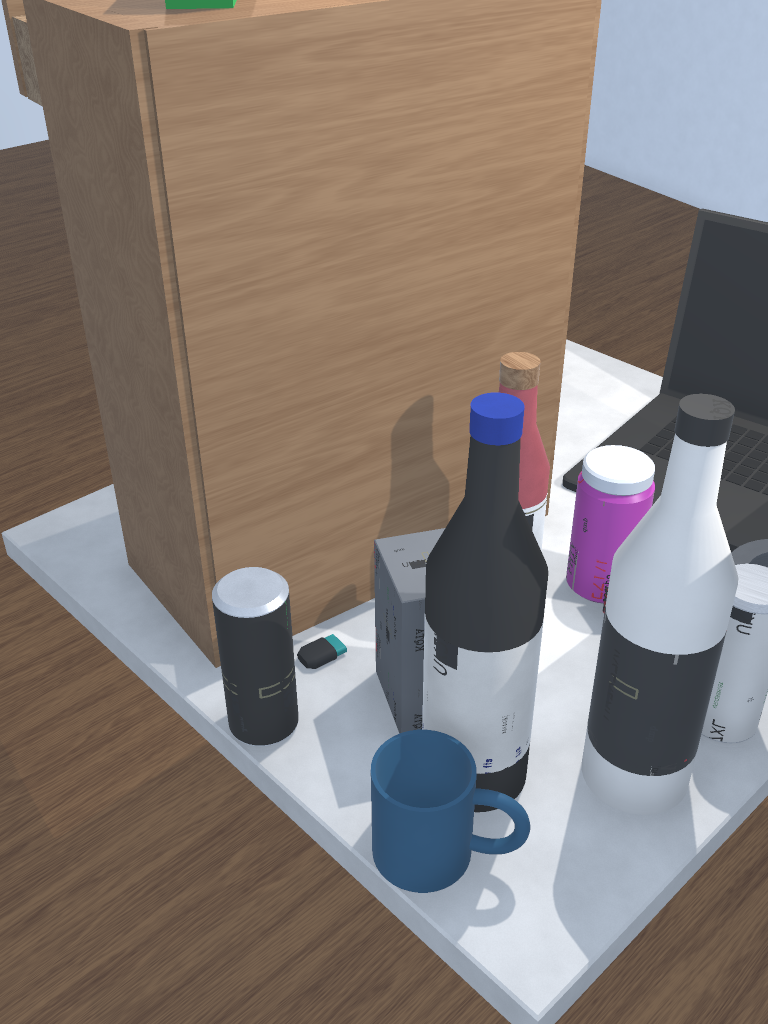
The vector from the point at (596,245) to the plug at (321,651) has a length of 3359 mm.
The plug at (321,651) is at a depth of 833 mm.
The direct distance between the bottle at (486,608) and the mug at (434,833) works out to 144 mm.
The Euclidean distance from the point at (494,1014) to the point at (581,464) measures 843 mm.
Out of the bottle at (486,608) and the point at (581,464), the one further from the camera is the point at (581,464).
Depth comparison of the point at (155,54) and the point at (494,1014): the farther is the point at (494,1014).
By my estimate, the mug at (434,833) is 629 mm from the camera.
The z-distance from the camera to the point at (60,61) is 660 mm.
